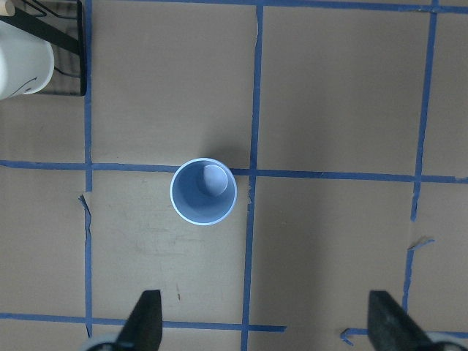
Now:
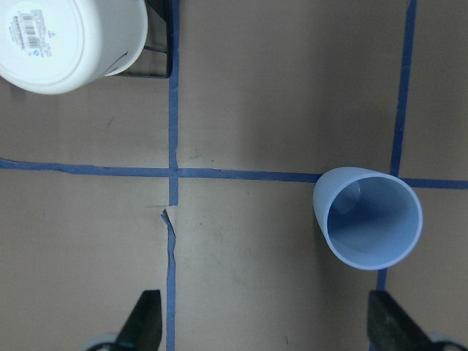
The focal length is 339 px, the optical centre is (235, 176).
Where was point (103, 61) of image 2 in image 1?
[10, 84]
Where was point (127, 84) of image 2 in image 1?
[54, 101]
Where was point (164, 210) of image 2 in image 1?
[82, 195]
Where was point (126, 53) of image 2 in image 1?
[36, 78]
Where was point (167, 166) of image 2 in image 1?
[83, 161]
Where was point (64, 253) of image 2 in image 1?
[6, 229]
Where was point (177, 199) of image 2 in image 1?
[91, 187]
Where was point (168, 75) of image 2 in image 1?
[83, 94]
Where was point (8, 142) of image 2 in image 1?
out of view
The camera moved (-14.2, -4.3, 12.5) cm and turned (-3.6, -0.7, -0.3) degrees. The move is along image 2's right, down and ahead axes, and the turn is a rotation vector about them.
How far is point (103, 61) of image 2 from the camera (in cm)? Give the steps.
Same point in image 1: (10, 84)
Lens distortion: small
Corrected for the turn = (10, 84) rotated by (3.6, 0.7, 0.3) degrees = (12, 60)
Disparity in x = 12 - 103 = -91 px
Pixels from centre = 12 - 235 = -223 px
Depth = (focal length * move right - pixels from centre * move ahead) / disparity = (339 * (-14.2) - (-223) * 12.5) / (-91) = (-4813.8 - (-2787.5)) / (-91) = -2026.3 / (-91) = 22.3 cm
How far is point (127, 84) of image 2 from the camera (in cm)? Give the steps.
Same point in image 1: (54, 101)
Lens distortion: small
Corrected for the turn = (54, 101) rotated by (3.6, 0.7, 0.3) degrees = (57, 78)
Disparity in x = 57 - 127 = -70 px
Pixels from centre = 57 - 235 = -178 px
Depth = (focal length * move right - pixels from centre * move ahead) / disparity = (339 * (-14.2) - (-178) * 12.5) / (-70) = (-4813.8 - (-2225)) / (-70) = -2588.8 / (-70) = 37.0 cm
